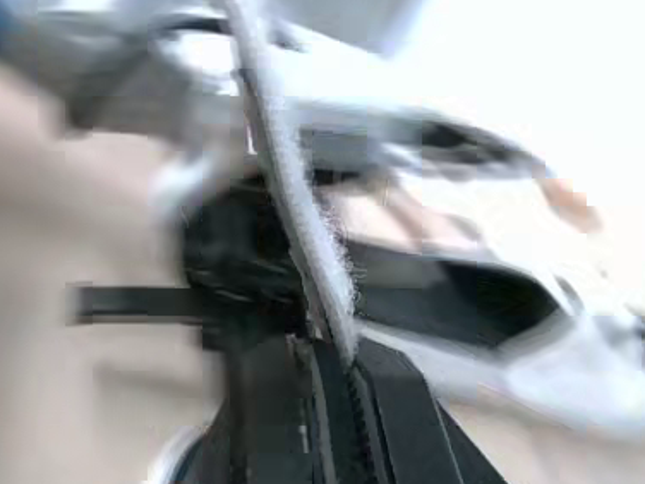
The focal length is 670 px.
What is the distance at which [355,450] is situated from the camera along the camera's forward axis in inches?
2.60

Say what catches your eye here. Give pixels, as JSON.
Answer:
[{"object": "white strap", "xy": [282, 167]}]

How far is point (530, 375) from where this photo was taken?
334mm

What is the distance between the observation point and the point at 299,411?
6.9 centimetres

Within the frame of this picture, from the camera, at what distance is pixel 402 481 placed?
2.46 inches

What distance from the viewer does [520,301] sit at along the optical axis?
1.146 ft

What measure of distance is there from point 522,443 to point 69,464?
0.23m

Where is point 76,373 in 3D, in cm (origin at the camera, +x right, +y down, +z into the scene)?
(-8.6, 4.6, 22.4)

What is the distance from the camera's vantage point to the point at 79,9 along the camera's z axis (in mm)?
232

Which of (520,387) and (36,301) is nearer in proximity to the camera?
(36,301)

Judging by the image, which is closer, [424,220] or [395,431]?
[395,431]

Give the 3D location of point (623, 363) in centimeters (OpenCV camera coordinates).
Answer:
(14.8, 6.1, 34.3)

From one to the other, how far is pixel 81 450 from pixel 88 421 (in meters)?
0.01

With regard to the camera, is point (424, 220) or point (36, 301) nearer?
point (36, 301)

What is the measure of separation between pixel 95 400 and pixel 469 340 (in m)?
0.18

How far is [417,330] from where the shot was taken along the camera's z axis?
0.31 meters

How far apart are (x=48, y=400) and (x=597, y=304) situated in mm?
253

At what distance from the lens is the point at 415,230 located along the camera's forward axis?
46.8cm
